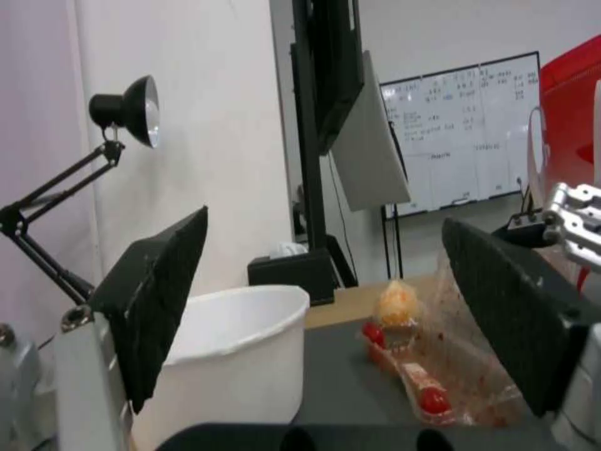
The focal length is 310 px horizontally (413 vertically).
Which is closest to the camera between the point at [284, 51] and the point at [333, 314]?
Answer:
the point at [333, 314]
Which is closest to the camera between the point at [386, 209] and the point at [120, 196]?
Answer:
the point at [120, 196]
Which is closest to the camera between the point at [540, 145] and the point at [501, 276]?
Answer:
the point at [501, 276]
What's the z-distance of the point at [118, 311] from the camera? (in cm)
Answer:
approximately 7.4cm
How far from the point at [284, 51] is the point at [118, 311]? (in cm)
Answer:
approximately 322.9cm
